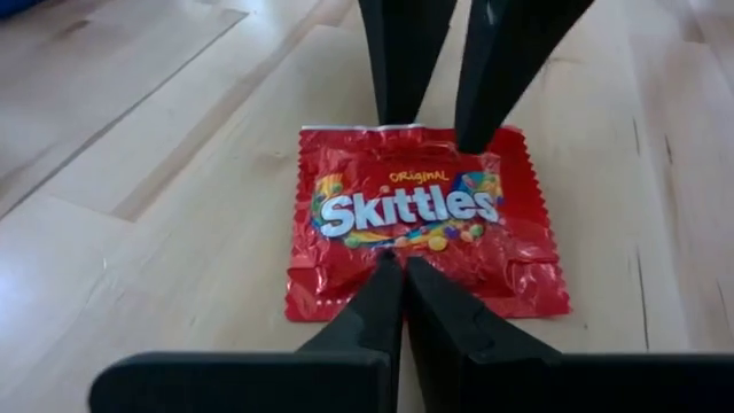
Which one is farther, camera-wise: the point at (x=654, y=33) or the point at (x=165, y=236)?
the point at (x=654, y=33)
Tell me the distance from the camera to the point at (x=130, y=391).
3.6 cm
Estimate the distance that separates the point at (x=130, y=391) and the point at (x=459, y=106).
10.9 cm
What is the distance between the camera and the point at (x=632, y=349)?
9.9 cm
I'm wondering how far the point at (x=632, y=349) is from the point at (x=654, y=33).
19.1 cm
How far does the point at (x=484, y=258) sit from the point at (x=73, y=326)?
11.7 cm
